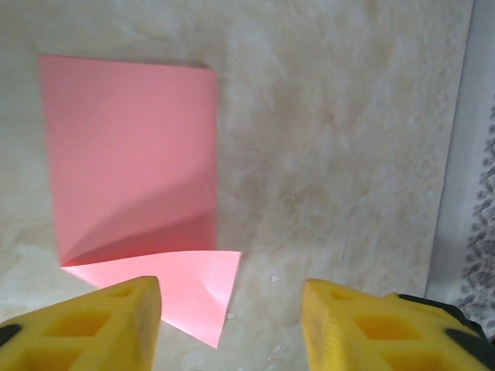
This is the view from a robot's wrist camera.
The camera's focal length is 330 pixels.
### What distance is the paper at x=131, y=160 from the camera at?
(A) 17.8 cm
(B) 8.7 cm
(A) 17.8 cm

### The paper at x=131, y=160 is on the left or the right of the end effector?
(A) right
(B) left
(B) left

